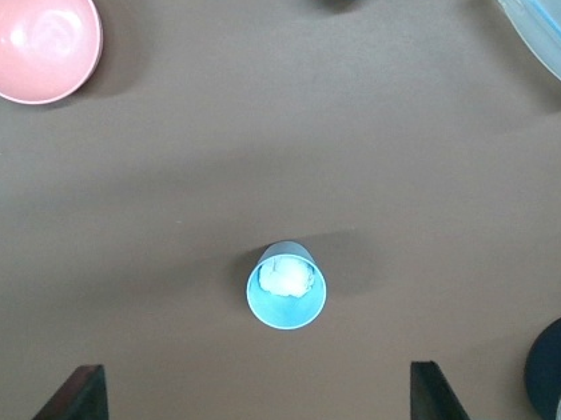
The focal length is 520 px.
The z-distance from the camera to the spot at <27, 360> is 0.612 meters.
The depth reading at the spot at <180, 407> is 0.621 meters.
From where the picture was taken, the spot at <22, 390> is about 0.620 meters away.
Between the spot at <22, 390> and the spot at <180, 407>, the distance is 0.187 meters.
